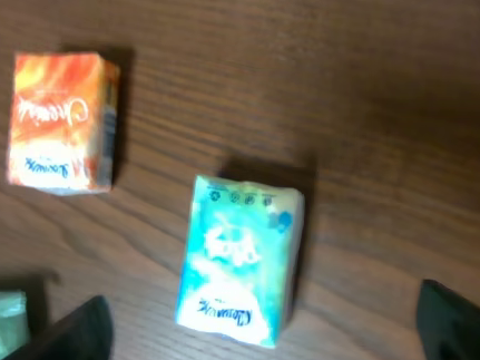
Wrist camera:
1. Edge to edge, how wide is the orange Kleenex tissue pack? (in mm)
Probably around 55 mm.
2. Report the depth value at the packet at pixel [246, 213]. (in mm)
It's 165 mm away.
